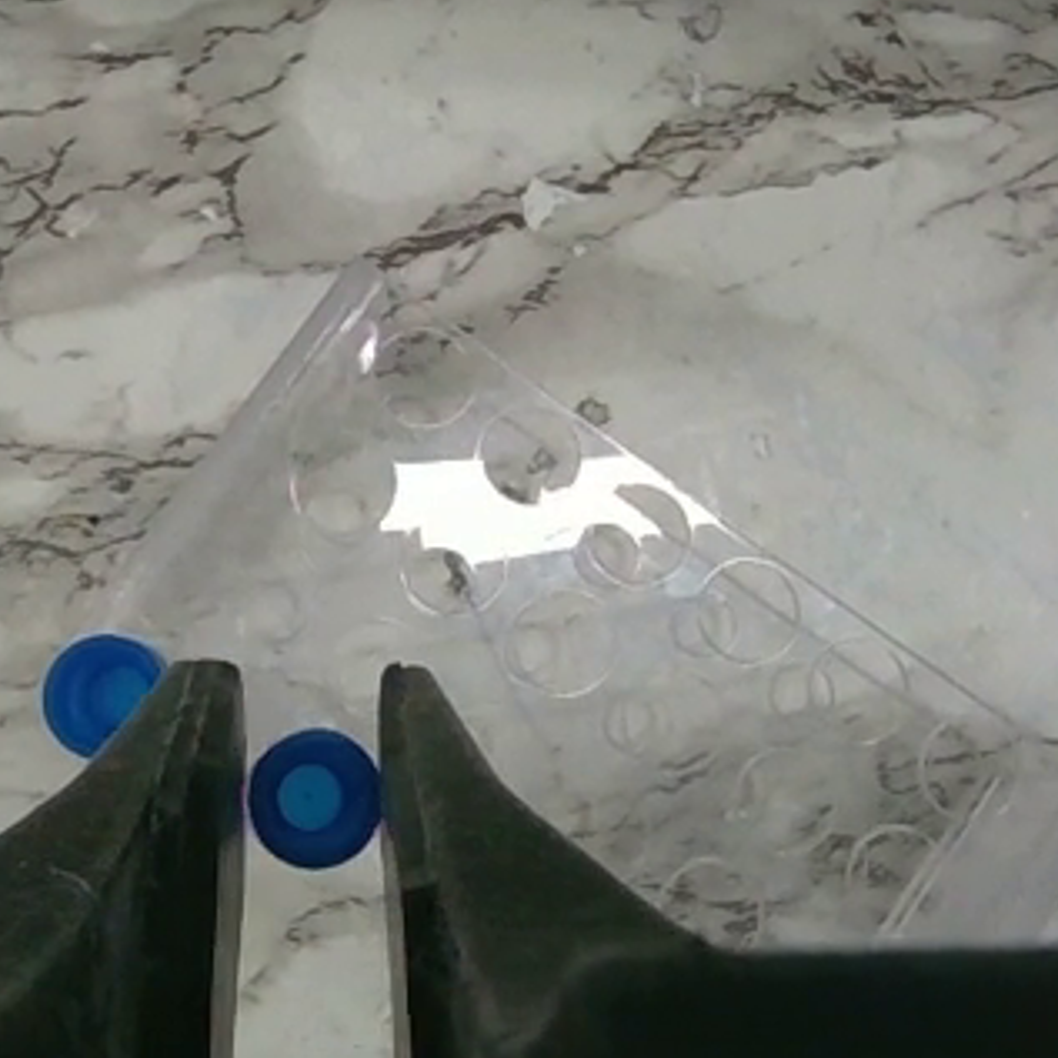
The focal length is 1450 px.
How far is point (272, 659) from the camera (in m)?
0.235
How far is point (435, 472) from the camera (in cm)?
24.0
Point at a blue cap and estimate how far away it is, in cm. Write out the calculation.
Location: (318, 782)
Endpoints: (313, 729), (313, 869)
Apparent size = 869 - 729 = 140 px
True size ≈ 1.4 cm
Depth = focal length × true size / apparent size = 1450 × 1.4 / 140 = 14.5 cm
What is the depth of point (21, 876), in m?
0.090
